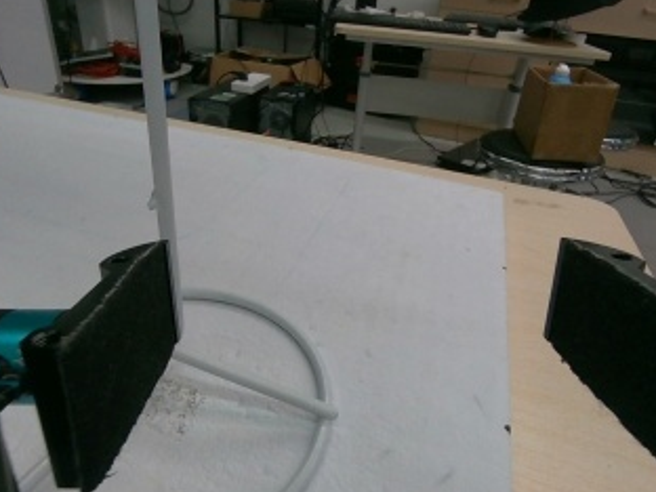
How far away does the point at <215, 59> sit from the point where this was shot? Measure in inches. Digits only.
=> 104.4
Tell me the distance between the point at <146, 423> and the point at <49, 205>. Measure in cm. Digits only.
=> 20.8
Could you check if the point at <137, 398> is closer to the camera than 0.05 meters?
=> No
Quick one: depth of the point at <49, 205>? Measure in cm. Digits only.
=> 31.0
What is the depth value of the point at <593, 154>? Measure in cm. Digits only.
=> 111.3
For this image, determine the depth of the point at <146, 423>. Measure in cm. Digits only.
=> 17.4
